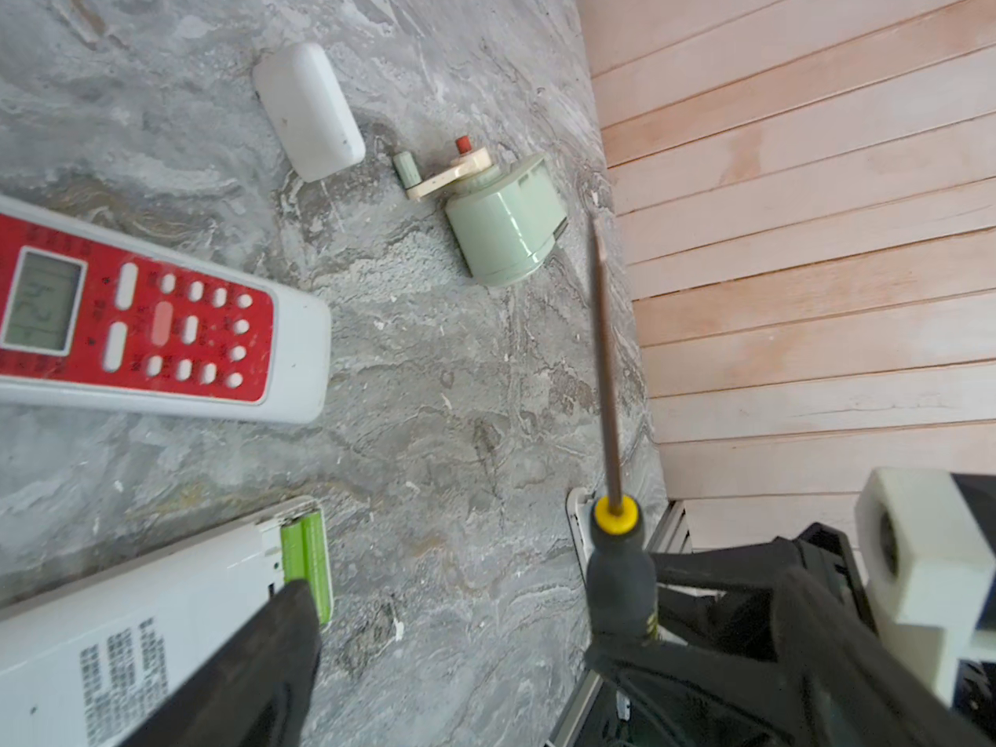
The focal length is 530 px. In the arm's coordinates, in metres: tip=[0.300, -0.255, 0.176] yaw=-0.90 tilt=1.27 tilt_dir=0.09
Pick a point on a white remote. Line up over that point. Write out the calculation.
White remote: pixel (76, 648)
Spot straight below the gripper: (114, 601)
Error right in the image ≈ -0.006 m
Error up in the image ≈ -0.011 m
Image right, in the arm's axes = (cos(yaw), sin(yaw)) = (cos(-0.90), sin(-0.90)) = (0.622, -0.783)
Image up, in the arm's axes = (-sin(yaw), cos(yaw)) = (0.783, 0.622)
Move = error right × image right + error up × image up = -0.006 × (0.622, -0.783) + (-0.011) × (0.783, 0.622) = (-0.012, -0.002) m
Target = tip + move = (0.300, -0.255) + (-0.012, -0.002) = (0.288, -0.257) m
Length of the move = √((-0.012)² + (-0.002)²) = 0.012 m
Lined up before the move (within 0.02 m)? 0.012 < 0.02, so yes
